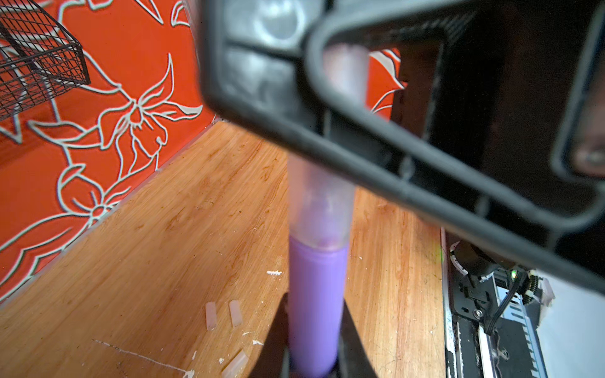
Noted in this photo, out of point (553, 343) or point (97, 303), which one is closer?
point (553, 343)

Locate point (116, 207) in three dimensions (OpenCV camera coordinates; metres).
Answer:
(-0.465, 0.058, 0.514)

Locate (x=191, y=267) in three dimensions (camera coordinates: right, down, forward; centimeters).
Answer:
(-22.3, 15.5, 40.7)

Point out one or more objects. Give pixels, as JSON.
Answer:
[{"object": "translucent pen cap", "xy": [321, 203]}, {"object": "purple pen", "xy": [315, 311]}]

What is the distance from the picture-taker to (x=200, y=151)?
63.8cm

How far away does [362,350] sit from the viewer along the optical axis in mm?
66

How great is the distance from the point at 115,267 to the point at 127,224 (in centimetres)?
9.7

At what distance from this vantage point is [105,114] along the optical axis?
0.469 m

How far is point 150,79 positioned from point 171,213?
1.076 ft

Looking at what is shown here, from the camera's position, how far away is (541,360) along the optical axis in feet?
1.019

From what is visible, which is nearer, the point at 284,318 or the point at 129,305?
the point at 284,318

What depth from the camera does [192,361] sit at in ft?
1.037

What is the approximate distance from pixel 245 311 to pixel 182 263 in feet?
0.524

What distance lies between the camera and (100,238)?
0.450 meters

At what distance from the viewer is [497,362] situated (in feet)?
1.019

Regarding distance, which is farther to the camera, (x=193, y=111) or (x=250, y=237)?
(x=193, y=111)

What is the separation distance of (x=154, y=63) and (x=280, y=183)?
0.431 meters

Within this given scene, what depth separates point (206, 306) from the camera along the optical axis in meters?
0.357
